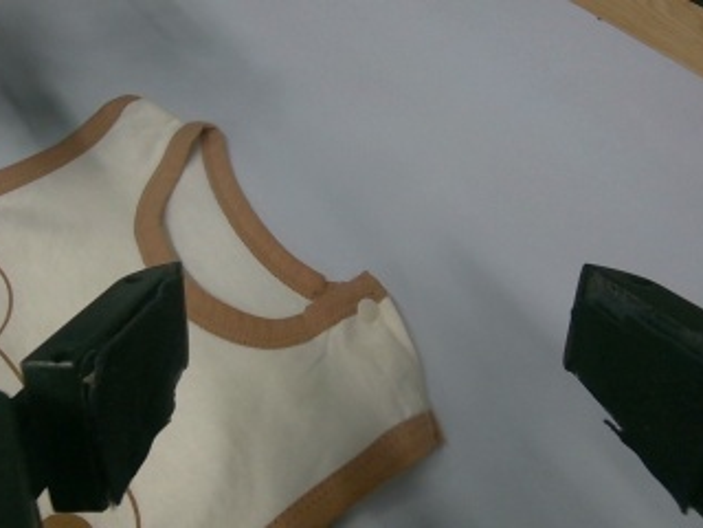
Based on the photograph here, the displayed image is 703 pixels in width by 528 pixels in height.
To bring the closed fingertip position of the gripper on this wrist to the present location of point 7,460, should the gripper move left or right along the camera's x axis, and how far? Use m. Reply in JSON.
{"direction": "left", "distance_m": 0.041}

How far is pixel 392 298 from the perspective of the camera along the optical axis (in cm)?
19.0

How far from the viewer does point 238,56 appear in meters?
0.263

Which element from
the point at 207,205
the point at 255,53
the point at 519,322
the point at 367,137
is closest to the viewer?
the point at 519,322

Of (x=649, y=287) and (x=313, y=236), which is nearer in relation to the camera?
(x=649, y=287)

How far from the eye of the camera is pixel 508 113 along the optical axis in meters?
0.246

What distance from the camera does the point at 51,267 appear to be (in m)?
0.190

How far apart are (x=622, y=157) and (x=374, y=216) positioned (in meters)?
0.125

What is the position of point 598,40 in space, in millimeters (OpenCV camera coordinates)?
(142, -128, 279)

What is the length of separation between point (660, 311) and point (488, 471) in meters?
0.104

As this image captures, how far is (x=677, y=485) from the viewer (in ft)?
0.233

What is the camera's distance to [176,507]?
0.149 metres

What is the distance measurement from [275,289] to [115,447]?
0.411 ft

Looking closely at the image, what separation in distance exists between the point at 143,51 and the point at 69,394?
0.258m

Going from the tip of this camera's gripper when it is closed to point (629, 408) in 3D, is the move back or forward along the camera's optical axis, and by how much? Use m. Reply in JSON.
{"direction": "back", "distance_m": 0.032}

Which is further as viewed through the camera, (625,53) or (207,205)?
(625,53)

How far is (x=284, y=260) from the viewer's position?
19.6 cm

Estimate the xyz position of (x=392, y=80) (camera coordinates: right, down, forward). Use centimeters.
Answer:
(2.1, -9.8, 25.6)

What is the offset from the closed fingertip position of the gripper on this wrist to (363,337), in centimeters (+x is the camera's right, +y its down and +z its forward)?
(0.1, 2.1, 6.7)

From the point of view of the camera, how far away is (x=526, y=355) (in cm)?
18.1

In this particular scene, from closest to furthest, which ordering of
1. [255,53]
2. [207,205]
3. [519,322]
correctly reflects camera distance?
[519,322], [207,205], [255,53]

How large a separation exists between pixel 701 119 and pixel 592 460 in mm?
189

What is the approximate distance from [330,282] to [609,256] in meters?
0.118

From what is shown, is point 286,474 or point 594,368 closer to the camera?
point 594,368

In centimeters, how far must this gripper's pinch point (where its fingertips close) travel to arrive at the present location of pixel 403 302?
7.9

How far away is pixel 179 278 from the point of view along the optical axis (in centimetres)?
8.9

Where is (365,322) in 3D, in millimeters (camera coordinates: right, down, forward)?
(5, 22, 183)
